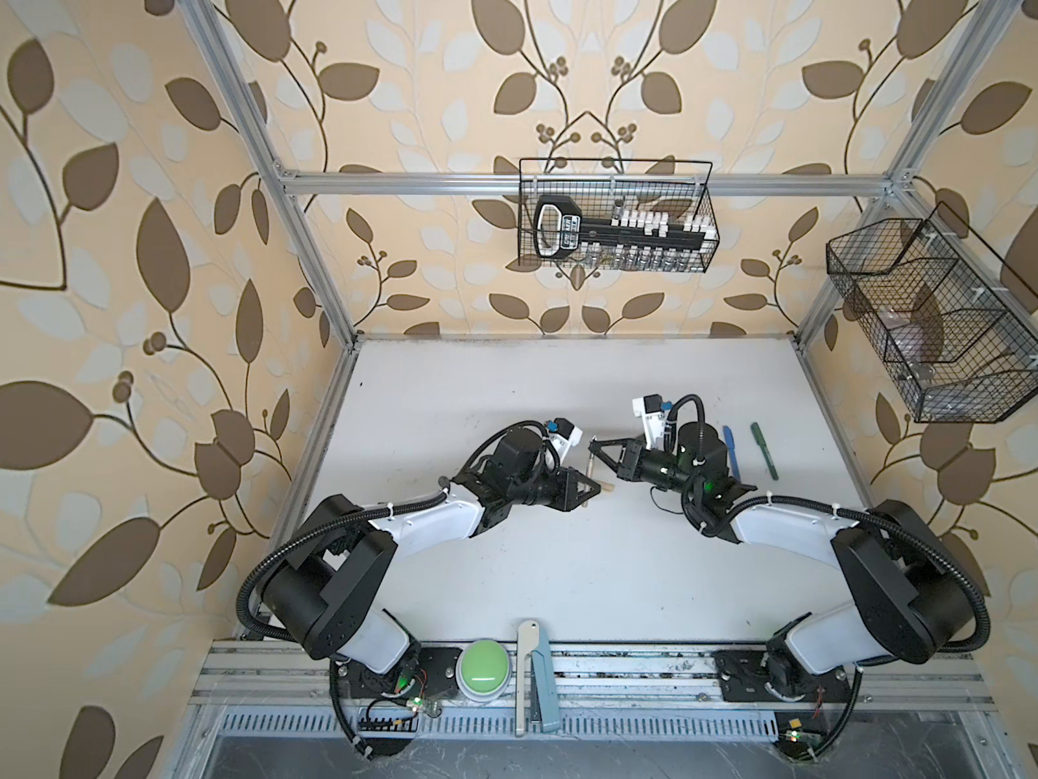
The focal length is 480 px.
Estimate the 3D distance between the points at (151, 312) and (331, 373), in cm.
55.1
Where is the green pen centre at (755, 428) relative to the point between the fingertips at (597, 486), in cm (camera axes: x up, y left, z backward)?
8.4, -36.9, -20.9
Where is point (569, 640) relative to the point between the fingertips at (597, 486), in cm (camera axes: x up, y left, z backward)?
-24.5, 5.0, 4.6
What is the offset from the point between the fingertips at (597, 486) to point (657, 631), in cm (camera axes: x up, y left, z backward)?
-23.7, -9.8, 3.3
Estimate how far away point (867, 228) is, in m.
0.834
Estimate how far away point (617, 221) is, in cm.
83.2
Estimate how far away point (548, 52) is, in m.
0.783
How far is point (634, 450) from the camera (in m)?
0.746
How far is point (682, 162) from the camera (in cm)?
92.4
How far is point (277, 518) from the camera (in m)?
0.974
